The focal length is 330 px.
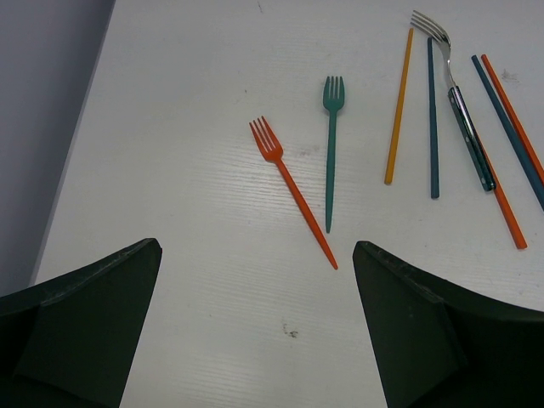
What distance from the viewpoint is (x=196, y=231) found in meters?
0.350

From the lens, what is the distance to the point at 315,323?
31.9cm

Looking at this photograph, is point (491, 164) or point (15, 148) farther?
point (15, 148)

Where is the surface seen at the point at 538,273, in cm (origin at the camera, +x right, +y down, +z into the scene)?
(25.4, 6.0, 30.9)

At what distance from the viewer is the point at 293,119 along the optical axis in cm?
36.7

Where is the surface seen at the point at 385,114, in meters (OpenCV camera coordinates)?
(0.126, -0.103, 0.358)

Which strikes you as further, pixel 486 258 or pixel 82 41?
pixel 82 41

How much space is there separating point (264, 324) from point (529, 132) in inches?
13.14

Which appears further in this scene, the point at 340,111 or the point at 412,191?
the point at 340,111

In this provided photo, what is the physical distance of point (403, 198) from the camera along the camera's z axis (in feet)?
1.104

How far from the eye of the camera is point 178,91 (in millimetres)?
389

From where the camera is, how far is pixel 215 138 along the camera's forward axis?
371 millimetres

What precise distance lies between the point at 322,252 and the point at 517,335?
282 millimetres

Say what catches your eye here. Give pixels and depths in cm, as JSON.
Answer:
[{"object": "dark handle", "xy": [463, 110], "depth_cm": 34.2}, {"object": "orange chopstick", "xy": [399, 106], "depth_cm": 35.7}, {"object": "teal chopstick", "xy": [433, 119], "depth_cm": 34.9}, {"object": "teal fork", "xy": [331, 144], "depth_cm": 35.4}, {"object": "orange fork", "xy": [293, 191], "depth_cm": 34.5}]

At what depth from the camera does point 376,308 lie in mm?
118

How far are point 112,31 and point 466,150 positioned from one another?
443mm

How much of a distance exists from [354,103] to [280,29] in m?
0.131

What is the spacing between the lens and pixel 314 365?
0.311 meters
